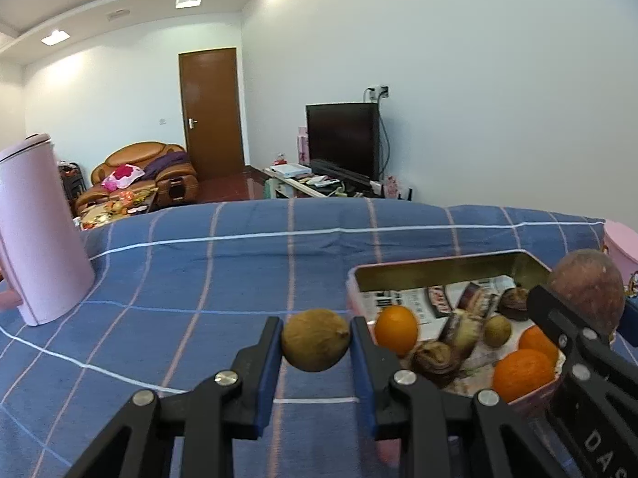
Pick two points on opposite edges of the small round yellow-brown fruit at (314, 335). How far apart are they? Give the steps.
True size: about 2.5 cm
Edges: (311, 309), (320, 371)
Apparent size = sqrt((320 - 311)^2 + (371 - 309)^2) = 63 px
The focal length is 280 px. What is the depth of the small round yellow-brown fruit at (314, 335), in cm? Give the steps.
Distance = focal length * true size / apparent size = 280 * 2.5 / 63 = 11.1 cm
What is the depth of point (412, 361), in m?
0.18
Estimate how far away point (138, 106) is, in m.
3.01
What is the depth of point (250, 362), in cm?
8.7
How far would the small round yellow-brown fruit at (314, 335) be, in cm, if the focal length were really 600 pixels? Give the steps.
Distance = focal length * true size / apparent size = 600 * 2.5 / 63 = 23.8 cm
